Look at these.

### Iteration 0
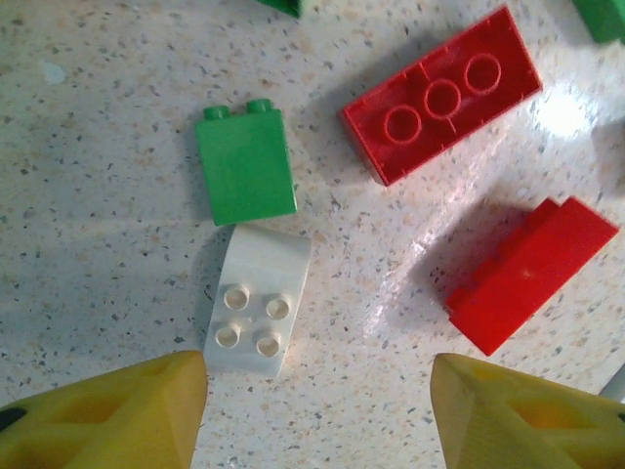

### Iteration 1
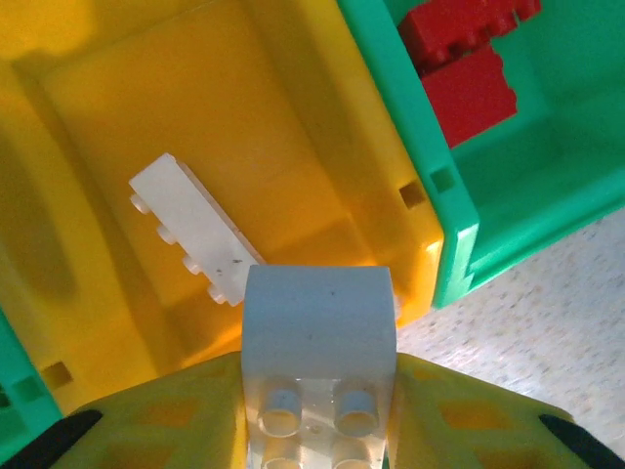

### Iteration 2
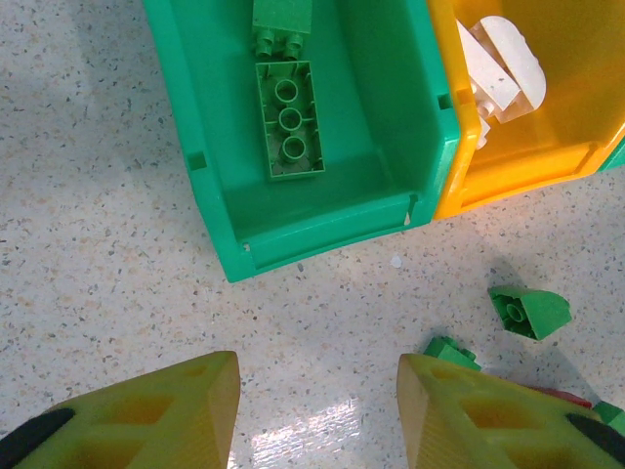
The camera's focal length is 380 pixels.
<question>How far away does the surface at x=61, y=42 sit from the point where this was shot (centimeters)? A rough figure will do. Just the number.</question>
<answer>21</answer>
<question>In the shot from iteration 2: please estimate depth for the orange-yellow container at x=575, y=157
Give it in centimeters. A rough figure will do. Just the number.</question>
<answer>23</answer>
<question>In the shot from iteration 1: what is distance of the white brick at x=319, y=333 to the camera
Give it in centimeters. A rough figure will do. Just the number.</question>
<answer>7</answer>
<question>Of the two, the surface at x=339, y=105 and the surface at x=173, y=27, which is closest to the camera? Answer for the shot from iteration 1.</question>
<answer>surface at x=339, y=105</answer>
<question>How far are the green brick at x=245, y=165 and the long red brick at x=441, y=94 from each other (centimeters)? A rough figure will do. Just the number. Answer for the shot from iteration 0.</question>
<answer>7</answer>
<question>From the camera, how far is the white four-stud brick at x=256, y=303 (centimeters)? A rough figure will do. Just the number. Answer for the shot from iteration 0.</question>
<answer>15</answer>
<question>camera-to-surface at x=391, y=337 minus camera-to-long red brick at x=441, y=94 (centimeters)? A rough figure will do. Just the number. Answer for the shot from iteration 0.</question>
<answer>4</answer>
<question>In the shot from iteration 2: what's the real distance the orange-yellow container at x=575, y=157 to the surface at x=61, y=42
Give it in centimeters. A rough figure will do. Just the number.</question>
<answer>31</answer>
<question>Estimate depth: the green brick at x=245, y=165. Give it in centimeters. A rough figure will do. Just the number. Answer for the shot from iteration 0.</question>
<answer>14</answer>
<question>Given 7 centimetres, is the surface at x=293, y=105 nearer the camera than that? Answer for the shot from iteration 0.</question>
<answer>no</answer>
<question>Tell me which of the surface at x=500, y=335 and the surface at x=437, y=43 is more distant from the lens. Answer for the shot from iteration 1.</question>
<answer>surface at x=500, y=335</answer>
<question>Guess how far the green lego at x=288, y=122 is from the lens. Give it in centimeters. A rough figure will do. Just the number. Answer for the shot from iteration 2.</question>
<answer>22</answer>
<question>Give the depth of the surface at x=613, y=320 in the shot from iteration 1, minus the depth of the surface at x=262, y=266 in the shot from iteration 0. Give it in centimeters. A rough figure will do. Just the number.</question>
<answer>7</answer>
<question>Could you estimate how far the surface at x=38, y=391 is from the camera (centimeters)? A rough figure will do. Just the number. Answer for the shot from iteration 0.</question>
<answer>17</answer>
